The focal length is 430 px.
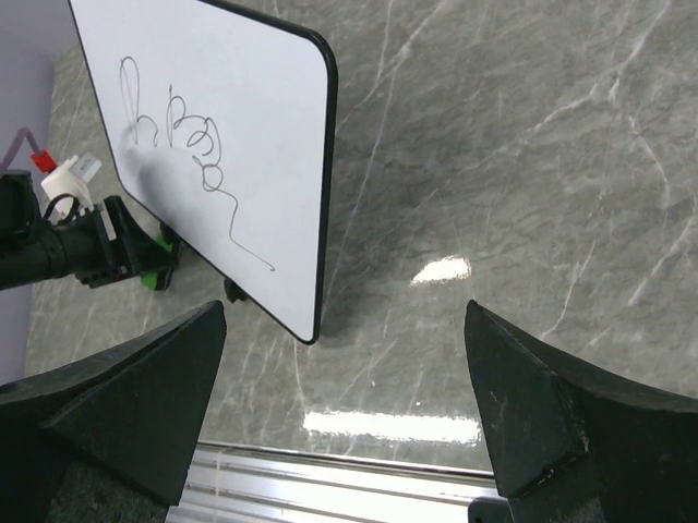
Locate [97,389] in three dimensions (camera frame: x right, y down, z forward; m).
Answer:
(-0.048, 0.024, 0.078)

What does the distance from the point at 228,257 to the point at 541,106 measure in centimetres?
35.9

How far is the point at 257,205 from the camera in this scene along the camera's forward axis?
0.395 meters

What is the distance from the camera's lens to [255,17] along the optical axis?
28.9 centimetres

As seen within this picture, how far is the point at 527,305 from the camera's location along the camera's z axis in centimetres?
37.7

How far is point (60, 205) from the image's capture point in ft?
1.598

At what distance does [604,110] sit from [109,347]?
2.296 ft

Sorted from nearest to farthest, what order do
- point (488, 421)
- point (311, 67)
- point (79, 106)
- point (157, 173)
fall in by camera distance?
point (488, 421)
point (311, 67)
point (157, 173)
point (79, 106)

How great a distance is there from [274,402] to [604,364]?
33.8 cm

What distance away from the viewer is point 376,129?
0.475 meters

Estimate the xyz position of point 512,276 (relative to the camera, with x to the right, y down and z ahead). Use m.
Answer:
(0.139, 0.015, 0.386)

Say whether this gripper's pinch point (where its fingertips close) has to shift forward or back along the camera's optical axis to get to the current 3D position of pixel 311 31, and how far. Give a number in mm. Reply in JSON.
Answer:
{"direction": "forward", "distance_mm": 118}

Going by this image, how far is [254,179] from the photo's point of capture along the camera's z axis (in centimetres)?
37.8

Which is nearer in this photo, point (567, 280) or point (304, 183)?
point (304, 183)

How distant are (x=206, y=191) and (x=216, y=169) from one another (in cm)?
4.4

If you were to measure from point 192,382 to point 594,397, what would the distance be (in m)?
0.100

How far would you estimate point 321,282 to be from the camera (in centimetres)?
38.5

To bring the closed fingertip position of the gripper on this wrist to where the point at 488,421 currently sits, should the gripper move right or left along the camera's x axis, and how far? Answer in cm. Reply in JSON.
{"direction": "right", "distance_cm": 4.2}

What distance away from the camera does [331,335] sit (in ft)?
1.527

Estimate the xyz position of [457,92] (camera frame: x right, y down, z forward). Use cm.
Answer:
(10.2, -17.1, 43.6)

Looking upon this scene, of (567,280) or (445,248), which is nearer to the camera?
(567,280)

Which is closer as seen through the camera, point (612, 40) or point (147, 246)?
point (612, 40)

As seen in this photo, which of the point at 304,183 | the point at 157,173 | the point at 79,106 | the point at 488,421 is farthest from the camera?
the point at 79,106

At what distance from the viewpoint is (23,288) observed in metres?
0.774

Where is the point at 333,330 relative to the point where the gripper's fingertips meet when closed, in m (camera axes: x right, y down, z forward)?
(-0.021, 0.059, 0.315)

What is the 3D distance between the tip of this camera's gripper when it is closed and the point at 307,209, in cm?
20.9

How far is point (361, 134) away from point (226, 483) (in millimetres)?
435
